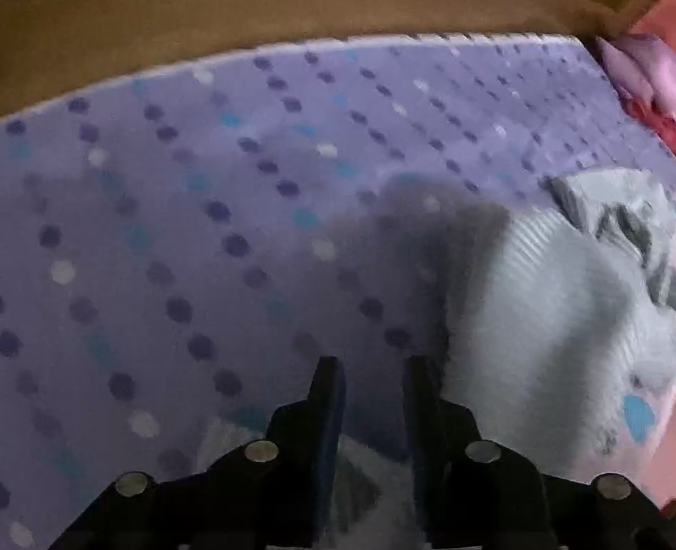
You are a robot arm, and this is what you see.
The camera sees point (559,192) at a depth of 316 mm.
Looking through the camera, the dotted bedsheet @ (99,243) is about 181 mm away.
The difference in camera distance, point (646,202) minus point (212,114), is 130 mm.
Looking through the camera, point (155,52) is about 226 mm away.
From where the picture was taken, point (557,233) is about 189 mm away.
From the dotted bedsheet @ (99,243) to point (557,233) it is 221 mm.
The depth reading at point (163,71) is 231 mm.
